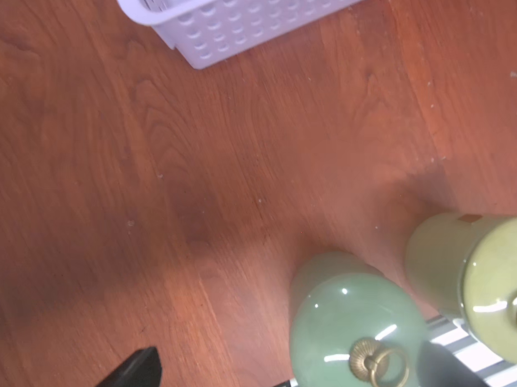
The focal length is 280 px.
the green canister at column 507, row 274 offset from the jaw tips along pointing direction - 2 in.
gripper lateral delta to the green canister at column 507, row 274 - Right by 5 in.
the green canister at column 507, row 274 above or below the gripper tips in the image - Above.
